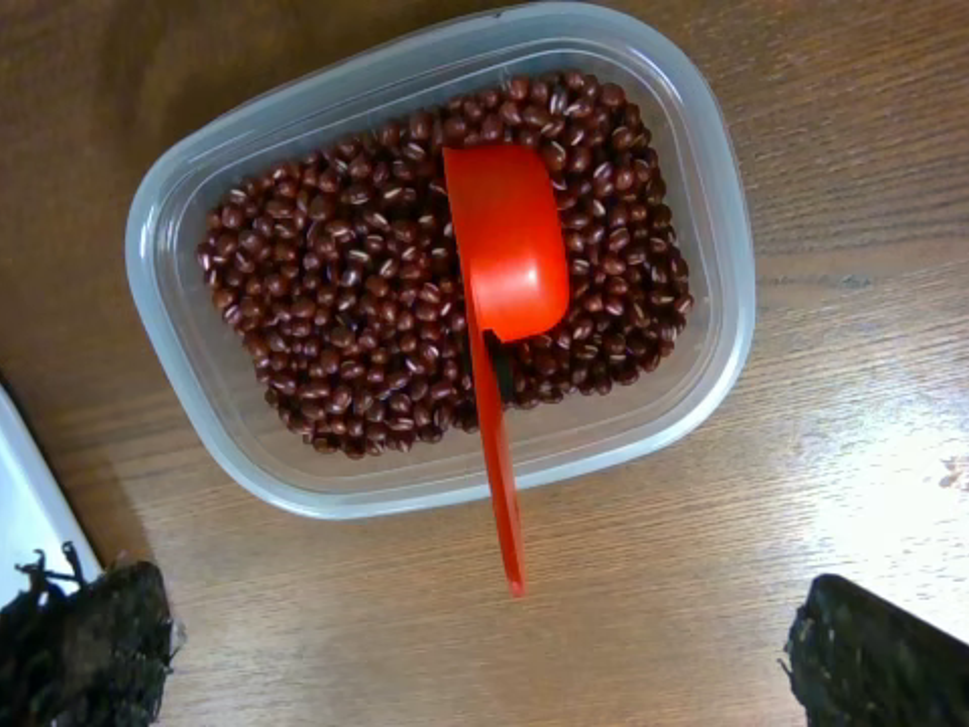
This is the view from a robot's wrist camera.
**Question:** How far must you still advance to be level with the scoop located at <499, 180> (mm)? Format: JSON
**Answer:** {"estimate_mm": 106}

